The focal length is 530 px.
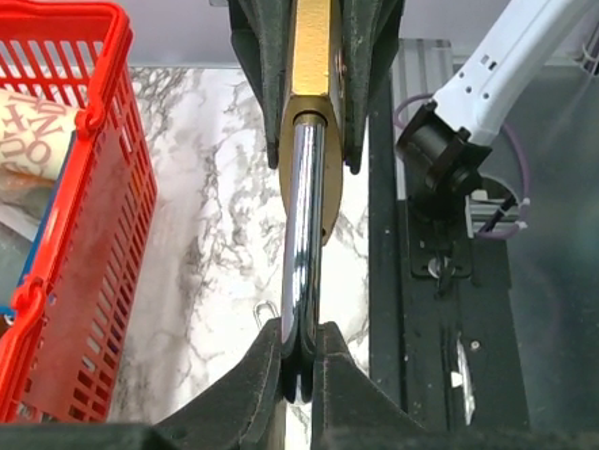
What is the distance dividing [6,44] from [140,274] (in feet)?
0.868

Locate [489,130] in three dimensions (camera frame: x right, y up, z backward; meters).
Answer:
(0.185, 0.091, -0.514)

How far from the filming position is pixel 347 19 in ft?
0.544

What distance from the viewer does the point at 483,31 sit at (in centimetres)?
79.2

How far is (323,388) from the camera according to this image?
90 millimetres

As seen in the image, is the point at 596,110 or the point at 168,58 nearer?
the point at 596,110

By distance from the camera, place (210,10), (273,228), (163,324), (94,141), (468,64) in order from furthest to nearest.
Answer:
(210,10), (273,228), (163,324), (468,64), (94,141)

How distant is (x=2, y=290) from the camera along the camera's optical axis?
1.558 ft

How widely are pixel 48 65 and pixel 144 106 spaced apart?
0.732 feet

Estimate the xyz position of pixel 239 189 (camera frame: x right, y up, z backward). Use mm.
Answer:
(-76, 44, -686)

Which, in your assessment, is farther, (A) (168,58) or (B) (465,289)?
(A) (168,58)

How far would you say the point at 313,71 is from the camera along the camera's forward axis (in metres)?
0.128

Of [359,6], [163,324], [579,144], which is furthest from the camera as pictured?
[579,144]

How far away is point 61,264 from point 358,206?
1.222 ft

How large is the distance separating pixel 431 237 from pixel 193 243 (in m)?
0.284

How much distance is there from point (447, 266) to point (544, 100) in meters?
0.321

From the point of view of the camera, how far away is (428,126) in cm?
53.8

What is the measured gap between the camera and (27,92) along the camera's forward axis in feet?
1.920

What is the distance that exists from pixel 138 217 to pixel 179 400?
0.679ft

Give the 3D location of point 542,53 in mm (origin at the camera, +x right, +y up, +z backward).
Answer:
(218, 153, -474)

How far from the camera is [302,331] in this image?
0.378 ft

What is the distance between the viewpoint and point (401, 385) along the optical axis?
538 millimetres

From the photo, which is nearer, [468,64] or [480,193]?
[468,64]
